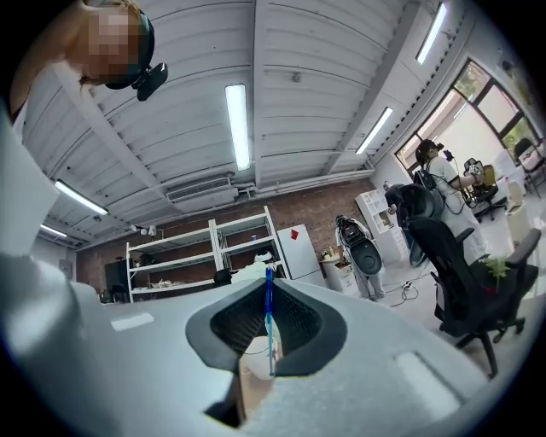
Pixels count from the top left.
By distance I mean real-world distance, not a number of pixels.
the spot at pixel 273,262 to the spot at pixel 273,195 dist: 1.57 m
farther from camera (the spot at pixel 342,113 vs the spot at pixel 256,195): the spot at pixel 256,195
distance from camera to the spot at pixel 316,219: 2.84 m
